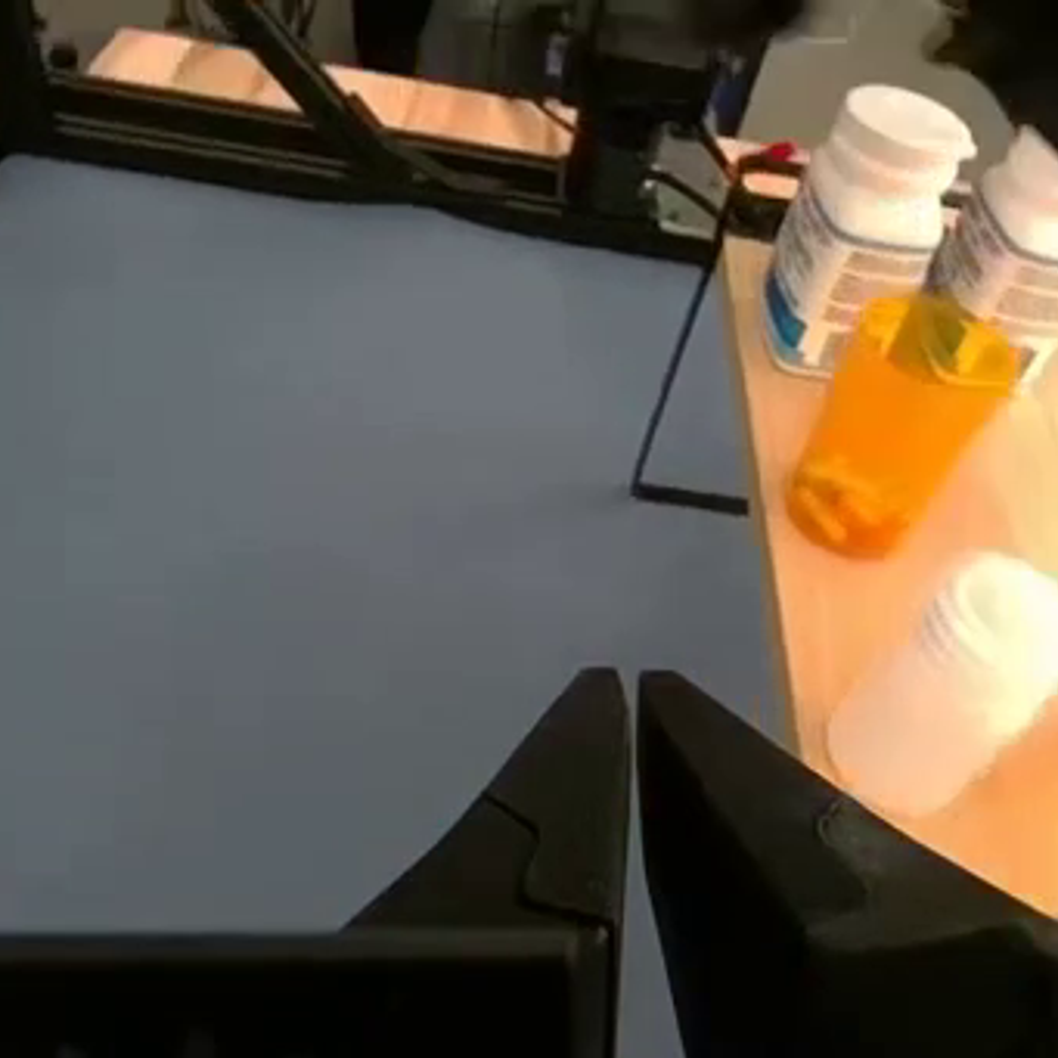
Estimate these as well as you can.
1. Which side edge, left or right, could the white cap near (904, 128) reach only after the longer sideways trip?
Left
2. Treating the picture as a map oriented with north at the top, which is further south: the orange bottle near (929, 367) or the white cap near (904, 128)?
The orange bottle
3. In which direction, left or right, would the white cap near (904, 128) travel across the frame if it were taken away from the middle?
Right
